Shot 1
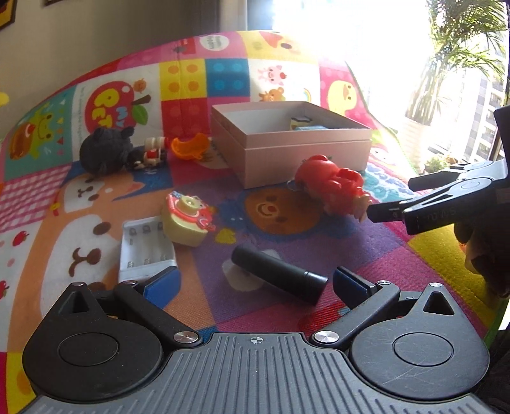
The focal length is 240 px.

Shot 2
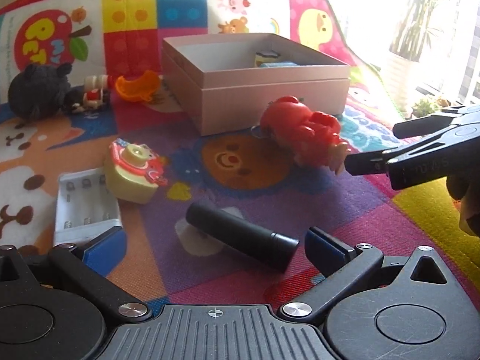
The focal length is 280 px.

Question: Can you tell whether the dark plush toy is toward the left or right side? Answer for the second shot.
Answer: left

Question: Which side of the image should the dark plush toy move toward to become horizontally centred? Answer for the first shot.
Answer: right

